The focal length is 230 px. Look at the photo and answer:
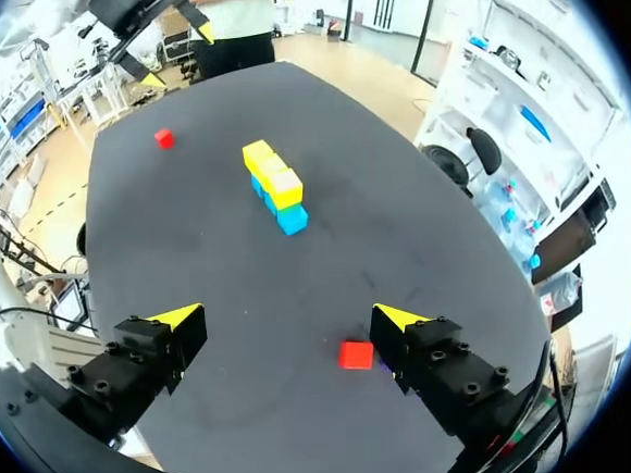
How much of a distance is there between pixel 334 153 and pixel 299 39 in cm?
393.1

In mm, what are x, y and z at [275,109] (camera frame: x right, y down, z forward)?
(-86, -288, 459)

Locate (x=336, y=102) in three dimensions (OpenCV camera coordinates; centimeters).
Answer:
(5.8, -32.6, 49.5)

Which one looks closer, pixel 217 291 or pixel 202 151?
pixel 217 291

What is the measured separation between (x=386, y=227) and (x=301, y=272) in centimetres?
14.6

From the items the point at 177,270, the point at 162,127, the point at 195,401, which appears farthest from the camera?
the point at 162,127

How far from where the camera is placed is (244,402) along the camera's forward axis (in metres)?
0.20

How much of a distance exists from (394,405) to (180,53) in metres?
3.67

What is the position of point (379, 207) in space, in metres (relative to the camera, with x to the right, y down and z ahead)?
(0.101, -0.046, 0.354)

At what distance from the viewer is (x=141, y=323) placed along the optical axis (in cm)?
6.3

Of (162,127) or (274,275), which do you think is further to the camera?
(162,127)

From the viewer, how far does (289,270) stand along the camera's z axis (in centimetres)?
29.0

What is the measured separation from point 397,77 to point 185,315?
3271 mm

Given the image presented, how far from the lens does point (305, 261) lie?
0.30m

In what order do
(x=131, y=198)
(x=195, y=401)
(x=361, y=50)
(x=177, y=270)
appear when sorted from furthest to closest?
1. (x=361, y=50)
2. (x=131, y=198)
3. (x=177, y=270)
4. (x=195, y=401)

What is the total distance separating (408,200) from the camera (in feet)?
1.21

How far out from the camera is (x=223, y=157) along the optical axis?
372 millimetres

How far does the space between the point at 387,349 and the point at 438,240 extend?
11.97 inches

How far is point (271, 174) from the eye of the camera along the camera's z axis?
248 millimetres

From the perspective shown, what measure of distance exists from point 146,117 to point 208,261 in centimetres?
48.4

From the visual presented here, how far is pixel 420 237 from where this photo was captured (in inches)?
13.25

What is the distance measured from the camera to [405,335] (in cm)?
7.7

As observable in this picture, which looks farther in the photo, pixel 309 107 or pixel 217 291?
pixel 309 107
